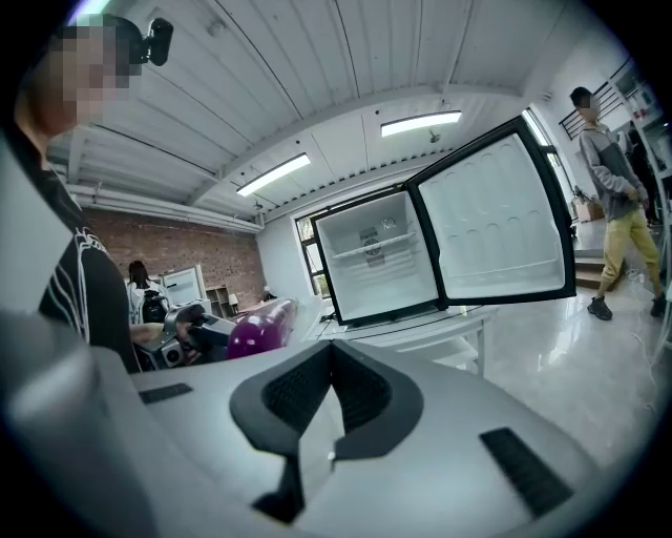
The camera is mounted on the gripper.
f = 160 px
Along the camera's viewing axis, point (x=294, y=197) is 353.2 centimetres out.
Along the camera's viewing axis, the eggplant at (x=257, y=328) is 11.6 centimetres out.
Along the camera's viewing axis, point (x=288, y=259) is 379.1 centimetres out.
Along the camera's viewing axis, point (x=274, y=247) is 385.6 centimetres out.
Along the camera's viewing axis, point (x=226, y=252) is 298.3 centimetres out.
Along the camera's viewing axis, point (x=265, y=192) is 295.2 centimetres out.
